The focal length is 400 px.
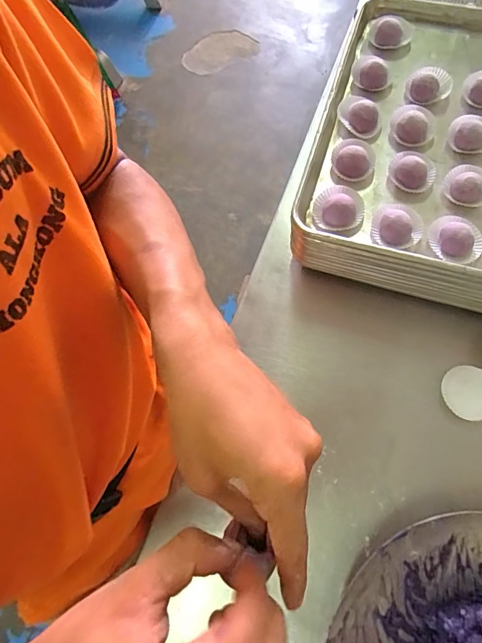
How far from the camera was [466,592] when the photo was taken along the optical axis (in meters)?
0.413

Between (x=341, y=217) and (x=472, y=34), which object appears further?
(x=472, y=34)

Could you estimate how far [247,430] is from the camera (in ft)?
0.681

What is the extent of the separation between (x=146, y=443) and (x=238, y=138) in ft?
4.918

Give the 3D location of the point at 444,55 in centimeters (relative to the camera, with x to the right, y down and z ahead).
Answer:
(29.1, -37.9, 50.1)

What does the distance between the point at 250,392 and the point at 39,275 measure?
141 mm

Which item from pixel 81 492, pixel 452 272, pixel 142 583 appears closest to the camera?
pixel 142 583

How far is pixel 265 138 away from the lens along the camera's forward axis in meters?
1.580

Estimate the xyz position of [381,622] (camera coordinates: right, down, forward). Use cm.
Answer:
(14.3, 29.2, 41.7)

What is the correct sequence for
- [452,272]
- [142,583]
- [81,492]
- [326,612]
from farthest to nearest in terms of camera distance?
[326,612], [452,272], [81,492], [142,583]

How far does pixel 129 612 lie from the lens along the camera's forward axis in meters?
0.205

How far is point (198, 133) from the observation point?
5.596 feet

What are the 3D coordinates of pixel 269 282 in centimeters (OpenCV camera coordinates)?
(4.6, -5.8, 56.6)

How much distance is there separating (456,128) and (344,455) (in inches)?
17.03

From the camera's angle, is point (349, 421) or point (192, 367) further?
point (349, 421)

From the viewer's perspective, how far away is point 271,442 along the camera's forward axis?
0.674 ft

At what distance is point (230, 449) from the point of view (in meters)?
0.206

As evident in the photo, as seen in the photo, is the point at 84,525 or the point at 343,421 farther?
the point at 343,421

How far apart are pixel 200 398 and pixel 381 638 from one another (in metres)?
0.369

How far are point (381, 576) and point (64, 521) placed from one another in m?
0.294

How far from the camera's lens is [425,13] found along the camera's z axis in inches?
19.96

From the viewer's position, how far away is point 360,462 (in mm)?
486

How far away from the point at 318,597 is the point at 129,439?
27.6cm
